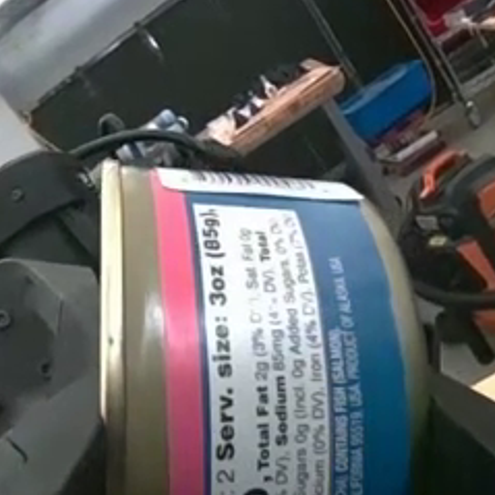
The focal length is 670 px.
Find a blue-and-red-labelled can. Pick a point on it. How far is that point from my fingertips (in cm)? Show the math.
Where the fingertips would meet: at (278, 385), depth ≈ 10.9 cm
Blue-and-red-labelled can: at (264, 351), depth ≈ 8.4 cm
Ahead = object depth - fingertip depth = 8.4 - 10.9 = -2.5 cm
Right of the fingertips ≈ -0.4 cm
Down from the fingertips ≈ -0.9 cm
Straight-line distance = √(ahead² + right² + down²) = √((-2.5)² + (-0.4)² + (-0.9)²) = 2.7 cm
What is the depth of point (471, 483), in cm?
7.9
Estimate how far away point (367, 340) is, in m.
0.089
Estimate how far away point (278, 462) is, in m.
0.083
